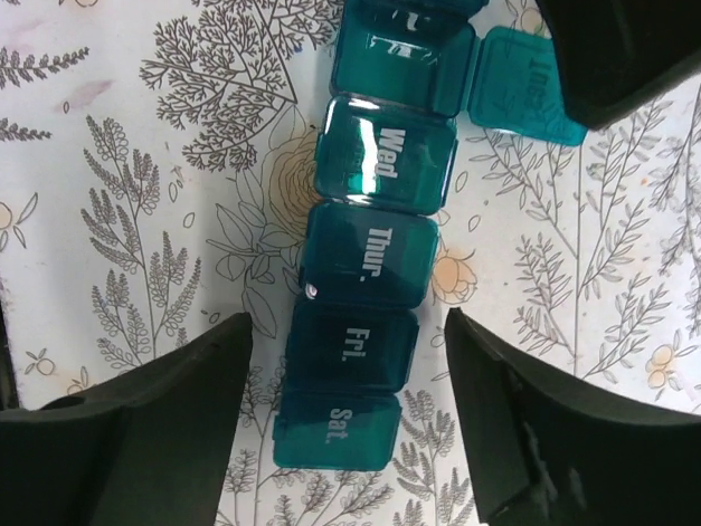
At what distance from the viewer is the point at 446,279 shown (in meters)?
0.159

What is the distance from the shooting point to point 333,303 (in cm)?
13.3

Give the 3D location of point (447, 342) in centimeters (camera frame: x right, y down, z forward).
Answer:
(3.2, 2.6, 14.3)

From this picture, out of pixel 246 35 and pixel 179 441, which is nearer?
pixel 179 441

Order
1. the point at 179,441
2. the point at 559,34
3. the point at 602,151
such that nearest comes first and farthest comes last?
the point at 179,441 < the point at 559,34 < the point at 602,151

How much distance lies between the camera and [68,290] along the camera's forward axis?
0.474ft

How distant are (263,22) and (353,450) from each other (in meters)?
0.139

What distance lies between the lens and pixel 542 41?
12.0cm

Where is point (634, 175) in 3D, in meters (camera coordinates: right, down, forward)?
(0.105, -0.032, 0.160)

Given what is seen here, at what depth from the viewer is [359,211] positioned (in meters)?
0.128

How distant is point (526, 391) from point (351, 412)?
0.070m

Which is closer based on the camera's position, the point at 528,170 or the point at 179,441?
the point at 179,441

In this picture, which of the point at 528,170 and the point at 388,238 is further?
the point at 528,170

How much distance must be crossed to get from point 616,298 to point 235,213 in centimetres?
14.7

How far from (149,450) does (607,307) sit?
16.6 centimetres

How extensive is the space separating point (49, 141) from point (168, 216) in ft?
0.135

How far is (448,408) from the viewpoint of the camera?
0.558 ft

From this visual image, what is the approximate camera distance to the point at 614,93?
3.90 inches

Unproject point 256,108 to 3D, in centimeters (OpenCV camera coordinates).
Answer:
(-3.0, -4.9, 14.1)

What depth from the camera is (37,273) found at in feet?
0.467

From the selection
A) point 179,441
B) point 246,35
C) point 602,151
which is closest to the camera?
point 179,441

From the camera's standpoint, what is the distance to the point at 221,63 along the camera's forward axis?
0.449 ft
